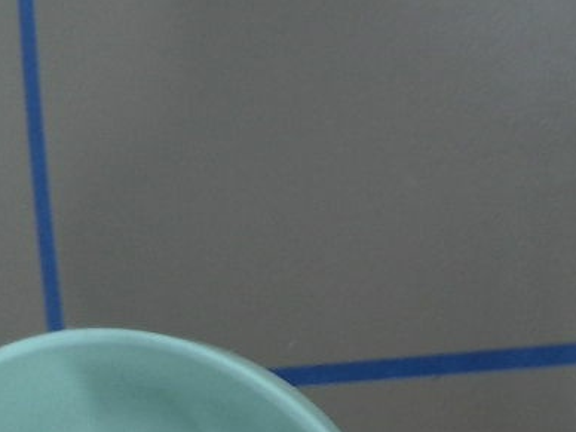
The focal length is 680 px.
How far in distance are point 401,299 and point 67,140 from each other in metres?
0.20

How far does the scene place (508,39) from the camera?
0.32 meters

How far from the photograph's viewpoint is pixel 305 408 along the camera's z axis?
0.18 m

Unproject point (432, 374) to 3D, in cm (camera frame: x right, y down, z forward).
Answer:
(6.7, 7.4, 31.1)

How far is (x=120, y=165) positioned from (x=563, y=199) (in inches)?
8.84

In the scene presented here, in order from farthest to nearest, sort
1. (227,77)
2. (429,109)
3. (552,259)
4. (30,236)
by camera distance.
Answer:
(30,236)
(227,77)
(429,109)
(552,259)

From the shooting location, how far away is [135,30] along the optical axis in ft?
1.24

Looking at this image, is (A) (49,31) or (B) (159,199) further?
(A) (49,31)

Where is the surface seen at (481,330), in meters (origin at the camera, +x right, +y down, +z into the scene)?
(0.089, 0.053, 0.307)

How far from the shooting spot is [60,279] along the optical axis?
0.38m

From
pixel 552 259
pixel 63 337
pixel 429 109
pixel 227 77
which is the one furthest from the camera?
pixel 227 77

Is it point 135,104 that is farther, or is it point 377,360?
point 135,104

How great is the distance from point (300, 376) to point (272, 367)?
0.050 ft

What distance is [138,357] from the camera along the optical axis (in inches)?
7.33

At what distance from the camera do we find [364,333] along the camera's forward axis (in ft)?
1.06

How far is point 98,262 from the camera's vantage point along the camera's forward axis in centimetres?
37.1

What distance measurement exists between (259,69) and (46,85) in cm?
12.3

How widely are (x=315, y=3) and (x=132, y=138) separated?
11.8 cm

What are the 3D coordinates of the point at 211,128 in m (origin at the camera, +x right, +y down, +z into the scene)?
(-0.039, -0.045, 0.359)

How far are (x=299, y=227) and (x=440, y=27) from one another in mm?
118

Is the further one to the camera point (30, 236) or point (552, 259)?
point (30, 236)

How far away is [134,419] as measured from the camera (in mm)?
196

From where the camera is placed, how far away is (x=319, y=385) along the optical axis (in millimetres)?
328
